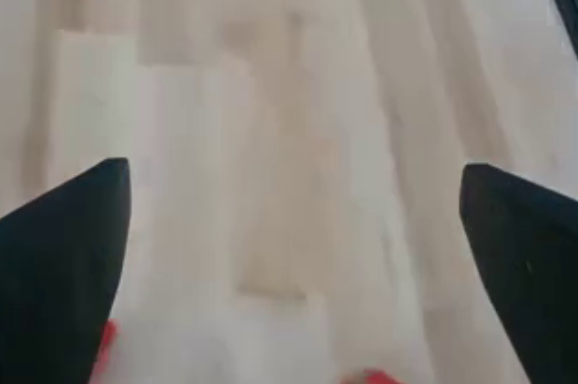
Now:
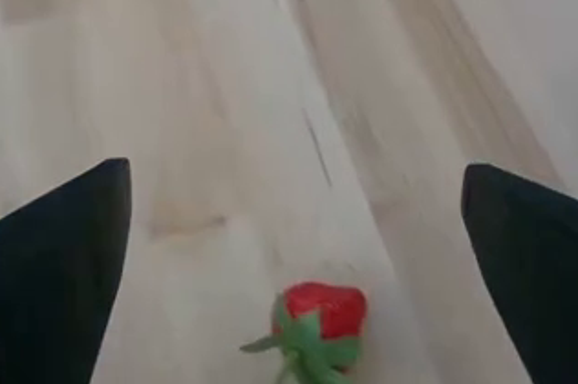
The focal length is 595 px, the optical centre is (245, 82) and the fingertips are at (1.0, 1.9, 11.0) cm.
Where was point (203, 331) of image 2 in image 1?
out of view
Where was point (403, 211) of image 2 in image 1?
[448, 321]
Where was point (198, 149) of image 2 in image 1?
[290, 225]
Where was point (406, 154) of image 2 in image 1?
[458, 278]
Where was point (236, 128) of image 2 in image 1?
[325, 217]
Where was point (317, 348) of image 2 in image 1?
out of view
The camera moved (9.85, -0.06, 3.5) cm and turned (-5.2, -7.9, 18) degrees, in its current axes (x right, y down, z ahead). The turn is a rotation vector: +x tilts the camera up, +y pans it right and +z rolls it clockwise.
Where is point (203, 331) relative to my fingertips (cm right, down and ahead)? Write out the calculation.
Same point in image 1: out of view, so can't triangulate
Estimated depth ≈ 22.3 cm
Right of the camera = (x - centre x) · depth / focal length = (203 - 245) · 22.3 / 595 = -1.6 cm
Down from the camera = (y - centre y) · depth / focal length = (331 - 82) · 22.3 / 595 = 9.3 cm
Offset = (right, down, depth) - fingertips = (-1.6, 9.3, 22.3) - (1.0, 1.9, 11.0) = (-2.6, 7.4, 11.3) cm
Would the fingertips close on that exact spot? no
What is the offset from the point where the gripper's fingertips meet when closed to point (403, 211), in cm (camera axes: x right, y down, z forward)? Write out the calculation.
Same point in image 1: (448, 321)
Lens distortion: small
Corrected for the turn = (448, 321) rotated by (5.2, 7.9, -18) degrees = (596, 185)
Parallax in x = 596 - 403 = 193 px
Pixels from centre = 596 - 245 = 351 px
Depth = (focal length · move right - pixels from centre · move ahead) / parallax = (595 · 9.85 - 351 · 3.5) / 193 = (5860.75 - 1228.5) / 193 = 4632.25 / 193 = 24.0 cm
Right of the camera = (x - centre x) · depth / focal length = (403 - 245) · 24.0 / 595 = 6.4 cm
Down from the camera = (y - centre y) · depth / focal length = (211 - 82) · 24.0 / 595 = 5.2 cm
Offset = (right, down, depth) - fingertips = (6.4, 5.2, 24.0) - (1.0, 1.9, 11.0) = (5.4, 3.3, 13.0) cm
Would the fingertips close on that exact spot? no
